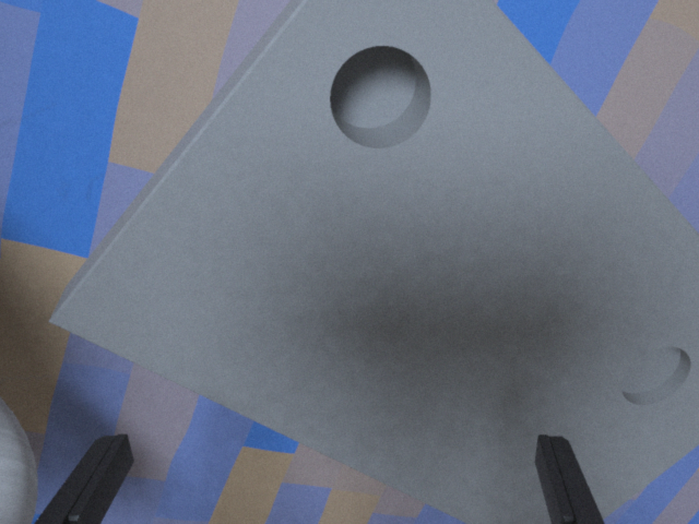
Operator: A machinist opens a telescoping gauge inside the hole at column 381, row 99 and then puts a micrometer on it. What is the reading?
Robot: 1.8cm
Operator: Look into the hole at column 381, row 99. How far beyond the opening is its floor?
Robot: 1.2cm
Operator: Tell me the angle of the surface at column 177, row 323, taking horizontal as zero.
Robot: 0°
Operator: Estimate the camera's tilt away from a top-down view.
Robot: 31°
